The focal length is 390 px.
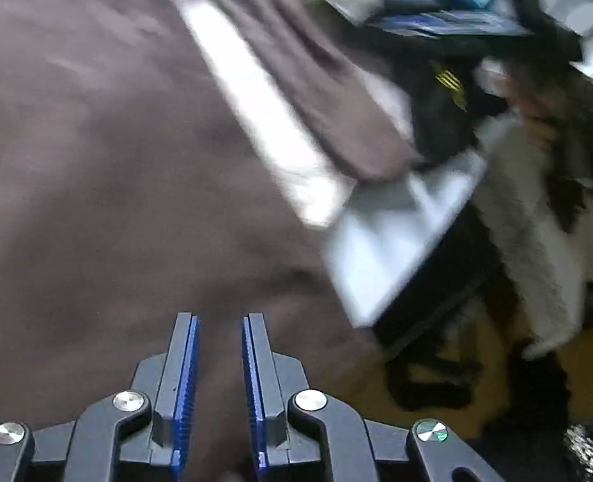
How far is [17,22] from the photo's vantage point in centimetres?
19.8

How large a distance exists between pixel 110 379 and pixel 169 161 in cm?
13.7

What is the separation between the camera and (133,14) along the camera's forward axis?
0.845 ft

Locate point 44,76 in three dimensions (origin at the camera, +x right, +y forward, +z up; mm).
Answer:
(-161, 201, 108)

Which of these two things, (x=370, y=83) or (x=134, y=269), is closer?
(x=134, y=269)

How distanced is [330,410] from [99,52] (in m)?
0.27

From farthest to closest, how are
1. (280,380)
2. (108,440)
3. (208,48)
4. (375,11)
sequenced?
(375,11), (208,48), (280,380), (108,440)

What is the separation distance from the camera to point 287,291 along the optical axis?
257mm

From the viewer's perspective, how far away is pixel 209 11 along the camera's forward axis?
306mm

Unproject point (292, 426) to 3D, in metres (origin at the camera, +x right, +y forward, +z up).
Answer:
(0.000, 0.082, -0.042)

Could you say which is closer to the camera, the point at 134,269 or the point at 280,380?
the point at 280,380

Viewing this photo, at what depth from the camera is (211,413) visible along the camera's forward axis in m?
0.20

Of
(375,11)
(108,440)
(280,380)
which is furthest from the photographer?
(375,11)

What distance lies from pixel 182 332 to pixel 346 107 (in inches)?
11.73

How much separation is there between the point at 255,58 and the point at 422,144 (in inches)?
7.85

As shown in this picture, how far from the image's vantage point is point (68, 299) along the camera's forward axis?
0.18 metres

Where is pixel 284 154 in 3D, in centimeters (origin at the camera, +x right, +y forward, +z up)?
(-0.8, 29.6, 6.6)

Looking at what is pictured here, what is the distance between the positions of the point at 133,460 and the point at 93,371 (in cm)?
13.4

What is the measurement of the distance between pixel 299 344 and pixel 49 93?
0.23 meters

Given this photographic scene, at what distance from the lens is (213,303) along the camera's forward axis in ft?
0.74

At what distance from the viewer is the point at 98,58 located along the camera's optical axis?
22.8 cm

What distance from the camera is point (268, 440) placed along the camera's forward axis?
3.04 inches

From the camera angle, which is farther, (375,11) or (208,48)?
(375,11)
